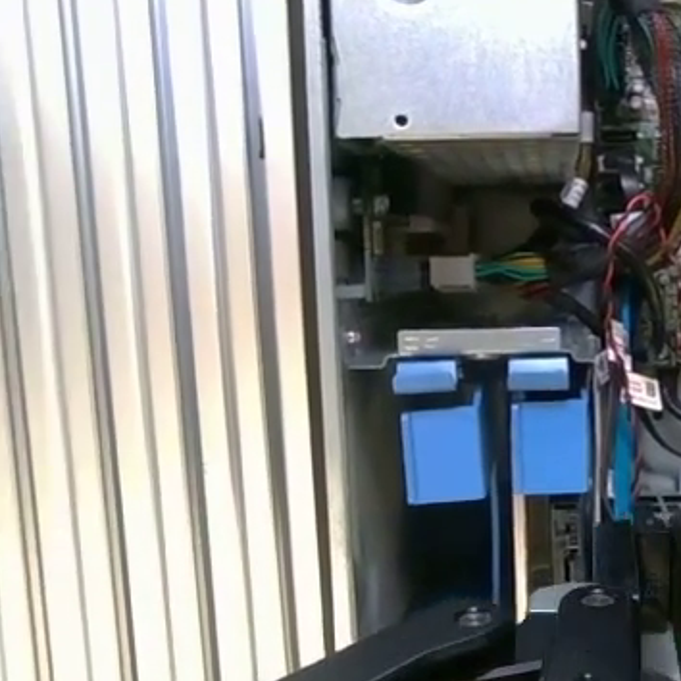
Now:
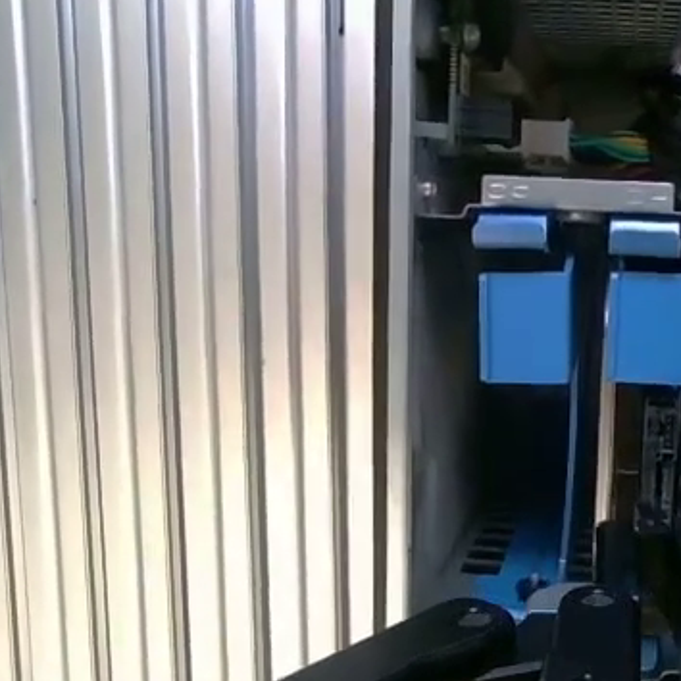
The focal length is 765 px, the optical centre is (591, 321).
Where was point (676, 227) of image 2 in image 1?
[563, 363]
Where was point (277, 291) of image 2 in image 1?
[215, 400]
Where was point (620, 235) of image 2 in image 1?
[517, 375]
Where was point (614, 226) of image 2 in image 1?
[512, 365]
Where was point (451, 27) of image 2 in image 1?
[363, 201]
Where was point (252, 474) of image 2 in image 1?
[200, 573]
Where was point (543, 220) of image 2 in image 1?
[452, 365]
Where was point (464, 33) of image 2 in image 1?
[375, 205]
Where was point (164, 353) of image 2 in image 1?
[106, 466]
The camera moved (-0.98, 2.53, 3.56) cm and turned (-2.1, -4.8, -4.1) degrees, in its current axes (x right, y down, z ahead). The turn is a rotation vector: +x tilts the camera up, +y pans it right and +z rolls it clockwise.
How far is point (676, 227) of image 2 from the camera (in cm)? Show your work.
Match in image 1: (563, 363)
Lens distortion: small
Corrected for the turn = (563, 363) rotated by (2.1, 4.8, 4.1) degrees = (625, 335)
Shift in y = 335 - 227 = 108 px
Pixels from centre = 335 - 321 = 14 px
Depth = (focal length × move down - pixels from centre × move ahead) / shift = (765 × 2.53 - 14 × 3.56) / 108 = (1935.45 - 49.84) / 108 = 1885.61 / 108 = 17.5 cm
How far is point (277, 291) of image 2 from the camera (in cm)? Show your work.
Match in image 1: (215, 400)
Lens distortion: small
Corrected for the turn = (215, 400) rotated by (2.1, 4.8, 4.1) degrees = (289, 346)
Shift in y = 346 - 291 = 55 px
Pixels from centre = 346 - 321 = 25 px
Depth = (focal length × move down - pixels from centre × move ahead) / shift = (765 × 2.53 - 25 × 3.56) / 55 = (1935.45 - 89) / 55 = 1846.45 / 55 = 33.6 cm
